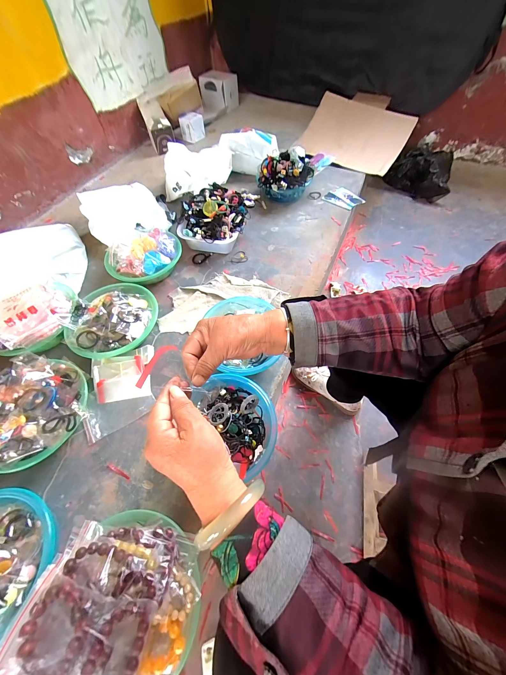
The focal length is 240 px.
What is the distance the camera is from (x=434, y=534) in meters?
0.186

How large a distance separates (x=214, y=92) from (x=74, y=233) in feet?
4.977

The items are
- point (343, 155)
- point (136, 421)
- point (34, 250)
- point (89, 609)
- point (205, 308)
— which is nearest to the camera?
point (89, 609)

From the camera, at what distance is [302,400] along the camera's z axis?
791mm

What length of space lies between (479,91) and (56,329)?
2172mm

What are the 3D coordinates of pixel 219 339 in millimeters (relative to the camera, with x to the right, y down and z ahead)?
(-39, 2, 285)

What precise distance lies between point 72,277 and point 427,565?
3.494ft

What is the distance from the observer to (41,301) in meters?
0.605

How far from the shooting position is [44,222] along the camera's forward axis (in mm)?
1039

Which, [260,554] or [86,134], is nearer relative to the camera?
[260,554]

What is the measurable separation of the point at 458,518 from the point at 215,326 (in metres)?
0.268

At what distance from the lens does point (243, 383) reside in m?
0.561

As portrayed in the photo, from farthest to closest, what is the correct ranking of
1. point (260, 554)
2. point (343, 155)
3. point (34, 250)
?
point (343, 155) > point (34, 250) > point (260, 554)

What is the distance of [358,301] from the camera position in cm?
31.1

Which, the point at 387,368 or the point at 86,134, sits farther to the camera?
the point at 86,134

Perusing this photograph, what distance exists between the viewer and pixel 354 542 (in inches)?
23.87

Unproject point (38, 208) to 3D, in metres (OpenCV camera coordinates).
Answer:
(-0.919, -0.555, 1.048)

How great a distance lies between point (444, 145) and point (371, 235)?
864mm

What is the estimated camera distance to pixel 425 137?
4.914 ft

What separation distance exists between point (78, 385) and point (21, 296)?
28.6cm

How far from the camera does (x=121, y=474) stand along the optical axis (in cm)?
53.2

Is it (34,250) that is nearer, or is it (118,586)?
(118,586)

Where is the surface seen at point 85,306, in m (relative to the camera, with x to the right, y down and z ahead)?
(-0.470, -0.088, 0.685)
